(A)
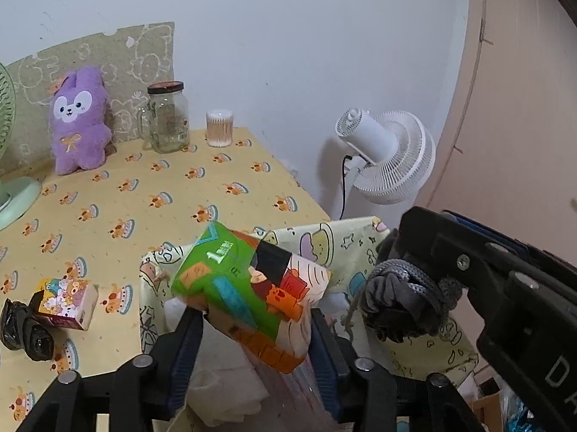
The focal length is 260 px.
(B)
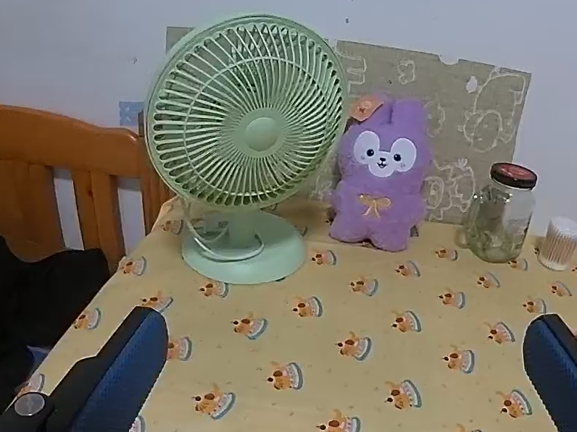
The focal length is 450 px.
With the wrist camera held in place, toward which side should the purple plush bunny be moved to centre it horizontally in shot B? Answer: Left
